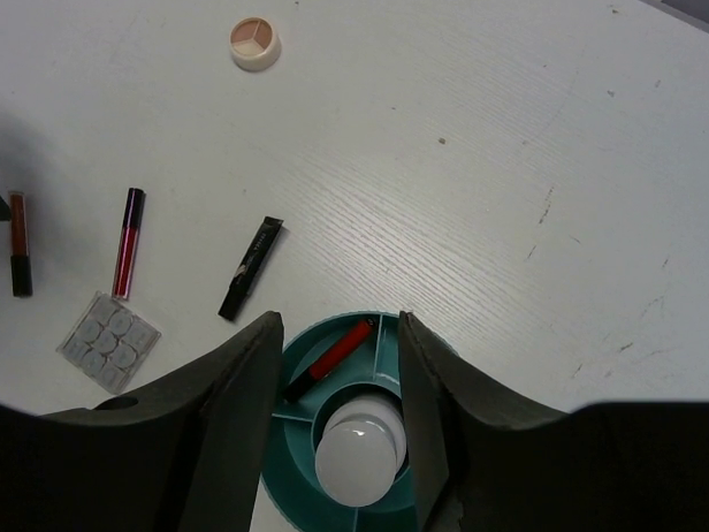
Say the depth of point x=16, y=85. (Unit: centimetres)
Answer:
approximately 46.8 centimeters
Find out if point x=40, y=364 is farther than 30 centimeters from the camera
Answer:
yes
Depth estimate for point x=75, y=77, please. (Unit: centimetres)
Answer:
approximately 46.3 centimeters
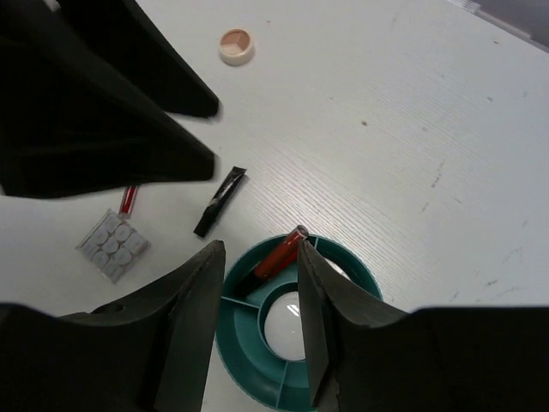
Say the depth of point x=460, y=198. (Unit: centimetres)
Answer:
approximately 39.1 centimeters
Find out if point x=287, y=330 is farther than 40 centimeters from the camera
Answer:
no
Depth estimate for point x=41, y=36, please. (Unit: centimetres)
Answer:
approximately 10.1 centimeters
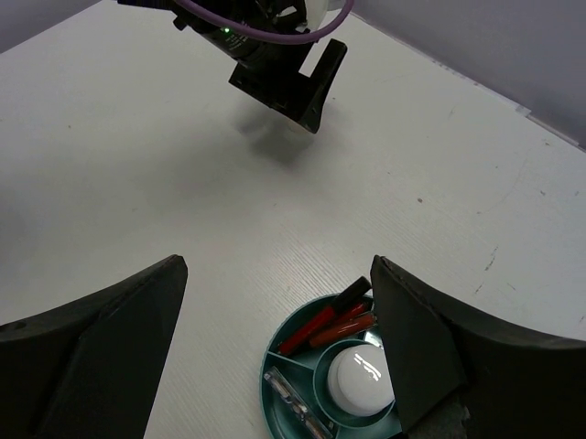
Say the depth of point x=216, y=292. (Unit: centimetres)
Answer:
approximately 42.1 centimeters
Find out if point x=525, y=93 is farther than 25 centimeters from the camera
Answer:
yes
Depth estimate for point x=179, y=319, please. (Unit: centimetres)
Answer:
approximately 40.9 centimeters
